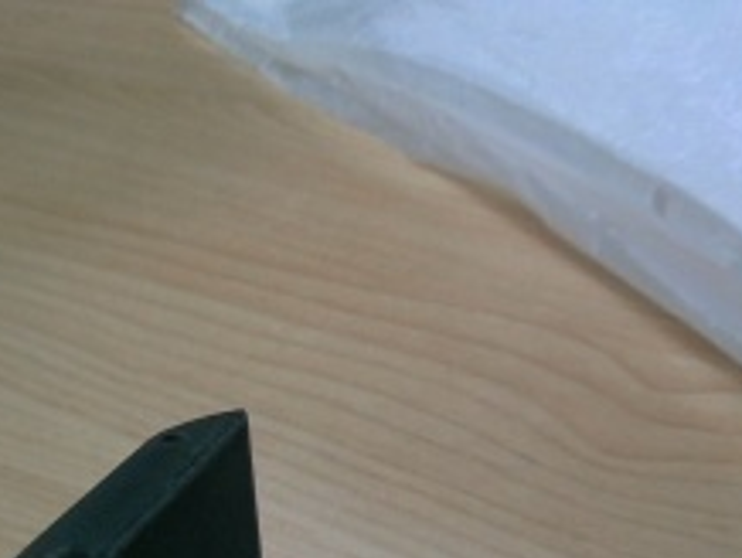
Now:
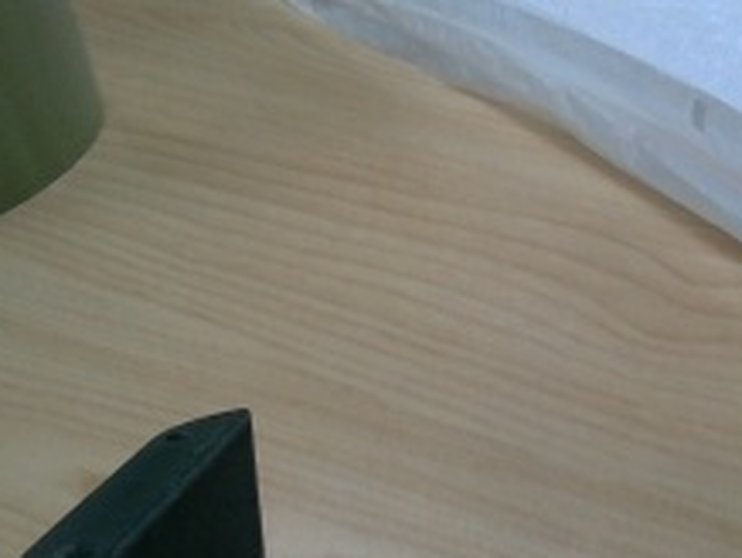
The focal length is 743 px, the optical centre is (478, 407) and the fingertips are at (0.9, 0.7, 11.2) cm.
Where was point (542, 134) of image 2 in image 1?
[505, 215]
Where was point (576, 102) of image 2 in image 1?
[538, 184]
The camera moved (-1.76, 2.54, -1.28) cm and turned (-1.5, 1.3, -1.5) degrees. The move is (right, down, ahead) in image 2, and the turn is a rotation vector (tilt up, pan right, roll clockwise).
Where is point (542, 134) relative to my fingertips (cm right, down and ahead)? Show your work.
Same point in image 1: (505, 215)
Lens distortion: small
With the camera's turn undone = (505, 215) rotated by (1.5, -1.3, 1.5) degrees = (494, 195)
Shift in y = 195 - 134 = 61 px
Pixels from centre = 195 - 407 = -212 px
Depth = (focal length × move down - pixels from centre × move ahead) / shift = (743 × 2.54 - (-212) × (-1.28)) / 61 = (1887.22 - 271.36) / 61 = 1615.86 / 61 = 26.5 cm
Right of the camera = (x - centre x) × depth / focal length = (542 - 478) × 26.5 / 743 = 2.3 cm
Down from the camera = (y - centre y) × depth / focal length = (134 - 407) × 26.5 / 743 = -9.7 cm
Offset = (right, down, depth) - fingertips = (2.3, -9.7, 26.5) - (0.9, 0.7, 11.2) = (1.4, -10.4, 15.3) cm
Between the fingers? no
